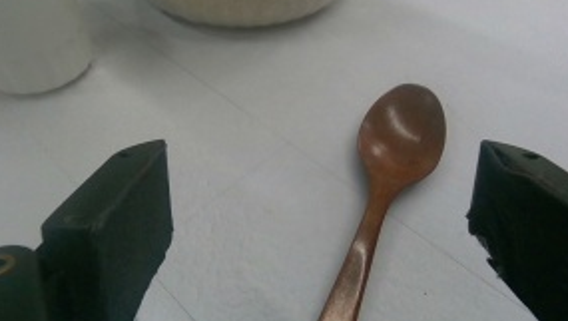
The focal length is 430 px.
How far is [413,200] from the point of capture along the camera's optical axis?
0.674ft

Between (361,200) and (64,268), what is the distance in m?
0.154

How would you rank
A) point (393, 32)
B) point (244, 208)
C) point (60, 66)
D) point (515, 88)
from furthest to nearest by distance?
point (393, 32), point (515, 88), point (60, 66), point (244, 208)

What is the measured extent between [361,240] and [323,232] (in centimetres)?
1.9

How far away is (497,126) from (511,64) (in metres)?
0.064

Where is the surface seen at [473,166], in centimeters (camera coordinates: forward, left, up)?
(22.0, -9.6, -0.3)

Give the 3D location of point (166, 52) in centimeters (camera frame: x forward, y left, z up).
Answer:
(27.6, 7.6, 7.0)

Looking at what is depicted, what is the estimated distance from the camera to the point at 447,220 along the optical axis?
0.198 m

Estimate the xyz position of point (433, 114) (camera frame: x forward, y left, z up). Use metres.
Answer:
(0.215, -0.074, 0.023)

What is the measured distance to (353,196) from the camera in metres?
0.205

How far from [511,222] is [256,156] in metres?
0.149

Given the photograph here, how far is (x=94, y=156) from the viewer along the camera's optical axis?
8.49 inches

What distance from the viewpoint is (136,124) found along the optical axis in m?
0.232

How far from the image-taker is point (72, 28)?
0.234m

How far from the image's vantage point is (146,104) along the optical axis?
0.243 metres

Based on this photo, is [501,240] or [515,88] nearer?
[501,240]

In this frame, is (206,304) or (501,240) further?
(206,304)

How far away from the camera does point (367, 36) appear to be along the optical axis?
0.294m

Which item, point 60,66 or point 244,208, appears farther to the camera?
point 60,66

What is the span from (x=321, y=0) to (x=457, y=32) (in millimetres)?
100

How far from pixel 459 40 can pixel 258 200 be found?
19.0 centimetres

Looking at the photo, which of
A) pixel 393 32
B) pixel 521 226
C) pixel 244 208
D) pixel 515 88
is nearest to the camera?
pixel 521 226

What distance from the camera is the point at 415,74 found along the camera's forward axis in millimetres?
268
